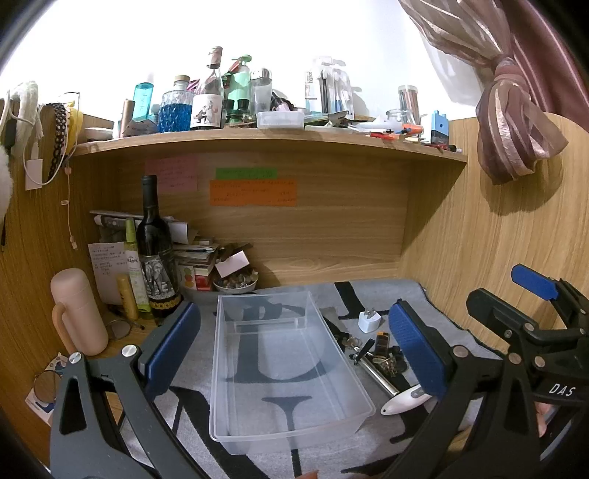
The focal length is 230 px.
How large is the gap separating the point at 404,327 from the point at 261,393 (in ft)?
0.836

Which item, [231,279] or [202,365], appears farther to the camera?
[231,279]

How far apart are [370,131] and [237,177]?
0.310 meters

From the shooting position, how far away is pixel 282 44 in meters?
0.420

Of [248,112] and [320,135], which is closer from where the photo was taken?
[320,135]

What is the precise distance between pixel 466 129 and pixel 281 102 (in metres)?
0.383

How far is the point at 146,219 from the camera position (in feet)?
1.062

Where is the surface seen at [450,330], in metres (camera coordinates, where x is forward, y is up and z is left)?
(0.351, -0.186, -0.317)

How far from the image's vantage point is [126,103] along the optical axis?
253mm

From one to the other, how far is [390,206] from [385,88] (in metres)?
0.340

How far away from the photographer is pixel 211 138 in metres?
0.275

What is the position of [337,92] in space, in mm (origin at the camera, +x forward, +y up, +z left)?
(433, 335, -98)

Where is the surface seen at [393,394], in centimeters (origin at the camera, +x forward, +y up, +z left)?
(23.6, -21.2, -13.6)

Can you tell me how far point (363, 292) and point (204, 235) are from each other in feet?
1.349

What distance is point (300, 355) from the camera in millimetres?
333

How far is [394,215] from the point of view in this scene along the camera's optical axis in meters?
0.576

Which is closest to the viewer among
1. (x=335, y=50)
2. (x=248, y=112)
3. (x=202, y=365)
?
(x=202, y=365)

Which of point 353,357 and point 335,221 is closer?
point 353,357

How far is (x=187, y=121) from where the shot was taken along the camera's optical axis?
29.5 cm

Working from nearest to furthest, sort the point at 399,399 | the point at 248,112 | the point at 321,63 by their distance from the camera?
1. the point at 399,399
2. the point at 248,112
3. the point at 321,63

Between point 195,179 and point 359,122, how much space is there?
0.377 metres

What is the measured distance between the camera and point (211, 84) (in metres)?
0.284

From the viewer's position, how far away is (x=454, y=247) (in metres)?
0.393
